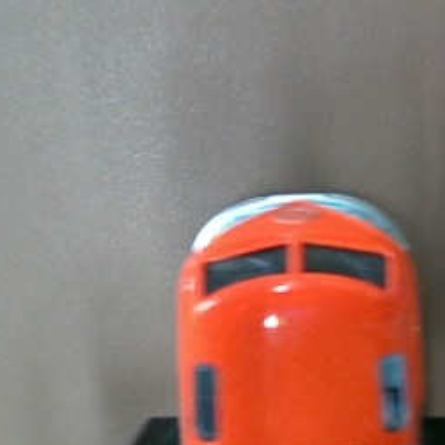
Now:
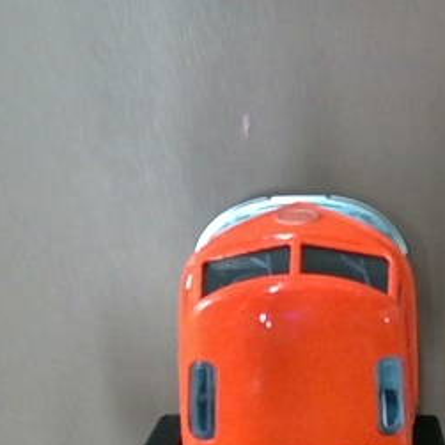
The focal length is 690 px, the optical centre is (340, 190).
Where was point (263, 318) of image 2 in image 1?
moved
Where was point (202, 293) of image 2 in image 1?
moved
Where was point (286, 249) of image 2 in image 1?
moved
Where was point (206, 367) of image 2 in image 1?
moved
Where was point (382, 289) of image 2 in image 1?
moved
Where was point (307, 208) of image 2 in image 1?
moved
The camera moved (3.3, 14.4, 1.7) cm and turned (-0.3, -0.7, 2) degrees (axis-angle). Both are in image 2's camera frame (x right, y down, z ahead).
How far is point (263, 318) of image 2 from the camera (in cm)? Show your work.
Same point in image 1: it moved, so can't triangulate
Depth ~ 12.4 cm
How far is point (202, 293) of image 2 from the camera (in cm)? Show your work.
Same point in image 1: it moved, so can't triangulate
Depth ~ 13.0 cm
